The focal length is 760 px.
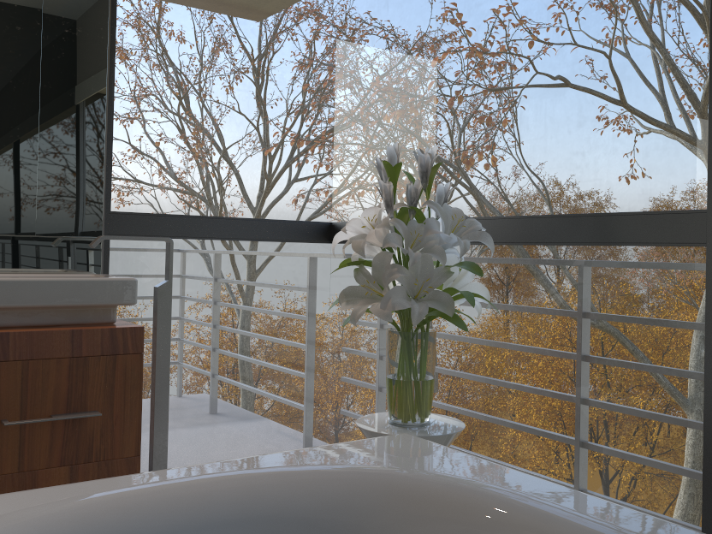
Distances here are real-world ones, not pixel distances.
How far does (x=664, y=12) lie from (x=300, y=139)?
11278mm

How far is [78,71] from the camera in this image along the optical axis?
2.70m

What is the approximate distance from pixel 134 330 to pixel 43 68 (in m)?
1.00

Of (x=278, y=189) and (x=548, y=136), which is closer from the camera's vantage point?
(x=548, y=136)

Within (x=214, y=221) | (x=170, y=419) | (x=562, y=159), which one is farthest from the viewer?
(x=170, y=419)

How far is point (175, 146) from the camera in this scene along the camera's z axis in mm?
5424

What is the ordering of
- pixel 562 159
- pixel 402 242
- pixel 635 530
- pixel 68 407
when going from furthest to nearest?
pixel 562 159
pixel 68 407
pixel 402 242
pixel 635 530

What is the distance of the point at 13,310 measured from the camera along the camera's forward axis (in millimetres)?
2279

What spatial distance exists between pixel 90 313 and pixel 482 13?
11.2 ft

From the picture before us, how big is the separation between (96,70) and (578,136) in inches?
103

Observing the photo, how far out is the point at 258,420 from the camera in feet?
27.4

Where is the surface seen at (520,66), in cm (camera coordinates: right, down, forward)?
(100, -121, 452)

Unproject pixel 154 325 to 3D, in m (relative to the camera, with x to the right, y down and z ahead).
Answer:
(-0.69, 0.20, 2.62)

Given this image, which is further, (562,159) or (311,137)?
(311,137)

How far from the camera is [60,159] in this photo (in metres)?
2.68

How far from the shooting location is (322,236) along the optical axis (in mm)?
3310

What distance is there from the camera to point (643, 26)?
1192 cm

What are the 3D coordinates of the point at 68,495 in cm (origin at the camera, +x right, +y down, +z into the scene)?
(-51, 41, 140)

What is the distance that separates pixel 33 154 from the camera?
2.61 meters

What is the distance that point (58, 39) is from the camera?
105 inches

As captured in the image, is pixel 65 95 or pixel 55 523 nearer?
pixel 55 523

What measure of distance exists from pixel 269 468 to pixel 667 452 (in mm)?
34615

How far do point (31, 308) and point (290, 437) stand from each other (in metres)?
6.36
